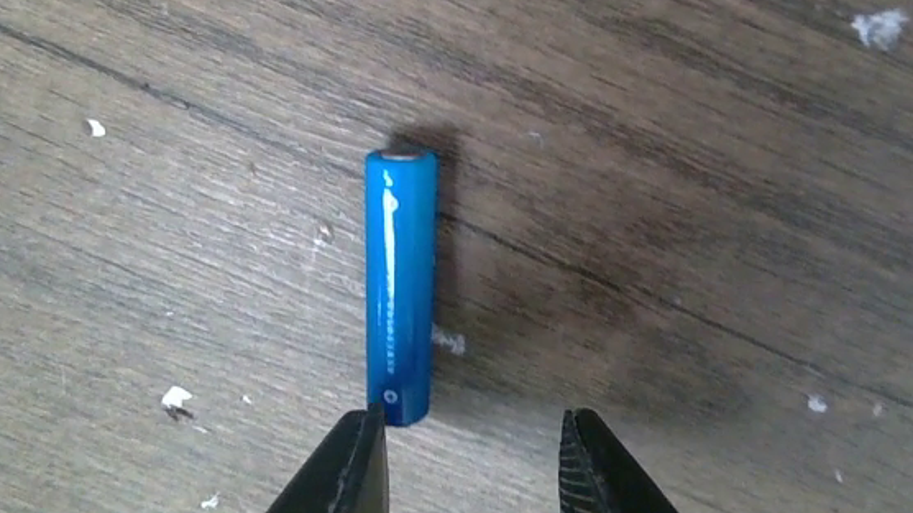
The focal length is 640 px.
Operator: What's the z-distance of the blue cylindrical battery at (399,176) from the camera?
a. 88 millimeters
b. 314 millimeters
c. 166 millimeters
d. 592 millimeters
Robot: a.
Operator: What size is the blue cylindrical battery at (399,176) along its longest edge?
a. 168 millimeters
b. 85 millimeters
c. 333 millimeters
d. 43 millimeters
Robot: d.
